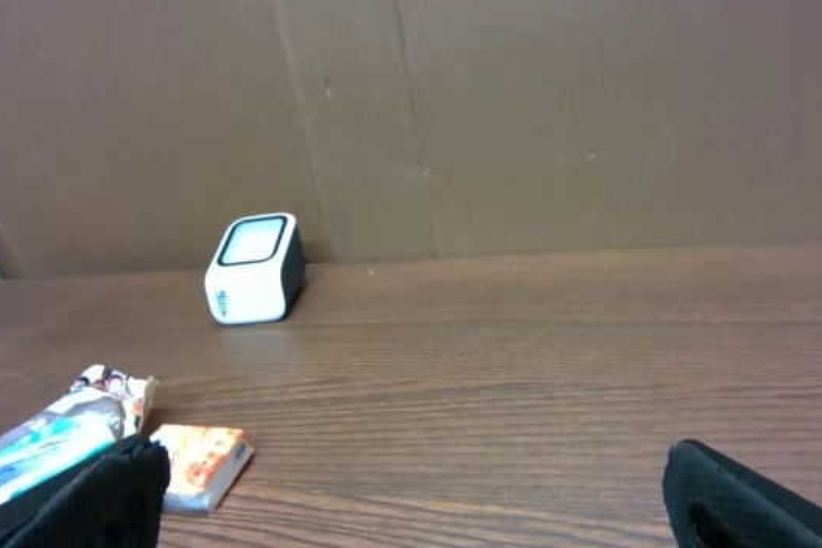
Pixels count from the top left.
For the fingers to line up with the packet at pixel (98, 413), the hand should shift 24.7 centimeters to the left.
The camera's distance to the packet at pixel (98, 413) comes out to 37.7 centimeters.
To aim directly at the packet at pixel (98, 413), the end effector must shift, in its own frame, down.
